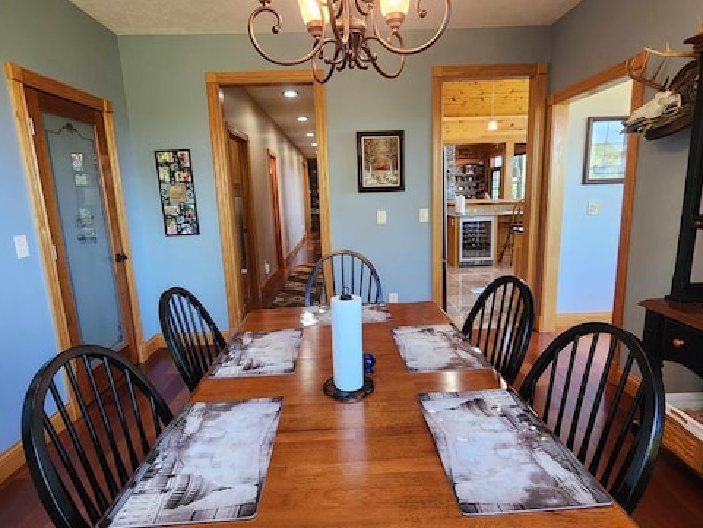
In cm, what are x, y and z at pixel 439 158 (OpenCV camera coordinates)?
(73, -87, 324)

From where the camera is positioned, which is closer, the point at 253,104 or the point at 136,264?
the point at 136,264

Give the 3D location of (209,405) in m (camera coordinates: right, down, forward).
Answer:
(-0.41, 0.41, 1.14)

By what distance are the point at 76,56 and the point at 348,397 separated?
2875mm

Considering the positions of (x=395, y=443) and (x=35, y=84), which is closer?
(x=395, y=443)

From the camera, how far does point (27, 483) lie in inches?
74.1

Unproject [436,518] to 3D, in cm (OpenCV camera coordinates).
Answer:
(15, 46, 71)

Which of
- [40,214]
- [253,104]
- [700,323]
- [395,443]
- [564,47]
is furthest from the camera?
[253,104]

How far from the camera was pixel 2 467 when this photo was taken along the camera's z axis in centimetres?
189

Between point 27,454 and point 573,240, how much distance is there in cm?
371

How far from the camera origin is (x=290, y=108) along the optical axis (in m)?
5.49

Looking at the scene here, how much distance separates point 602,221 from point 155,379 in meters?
3.81

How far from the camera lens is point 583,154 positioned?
3233 millimetres

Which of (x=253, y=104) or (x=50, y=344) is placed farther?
(x=253, y=104)

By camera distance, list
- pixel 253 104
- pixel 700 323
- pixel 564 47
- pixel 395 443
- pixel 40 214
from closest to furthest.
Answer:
pixel 395 443 → pixel 700 323 → pixel 40 214 → pixel 564 47 → pixel 253 104

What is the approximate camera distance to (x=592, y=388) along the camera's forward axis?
2.50 meters

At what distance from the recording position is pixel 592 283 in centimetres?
350

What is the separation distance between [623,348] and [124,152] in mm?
4023

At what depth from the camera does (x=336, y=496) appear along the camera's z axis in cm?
78

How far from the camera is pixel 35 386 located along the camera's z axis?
855mm

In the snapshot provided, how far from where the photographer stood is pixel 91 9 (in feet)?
8.55

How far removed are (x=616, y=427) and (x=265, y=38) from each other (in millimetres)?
3474

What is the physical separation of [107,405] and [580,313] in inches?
150
